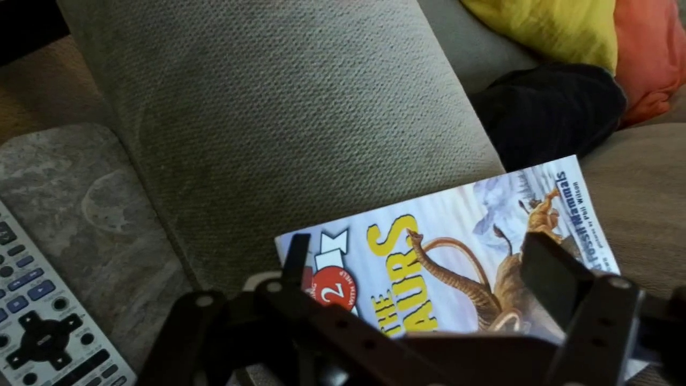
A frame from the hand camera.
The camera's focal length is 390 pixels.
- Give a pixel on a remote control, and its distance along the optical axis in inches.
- [43, 317], 9 inches
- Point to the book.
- [455, 251]
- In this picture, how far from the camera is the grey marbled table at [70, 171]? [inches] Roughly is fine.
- It's about 11 inches away.
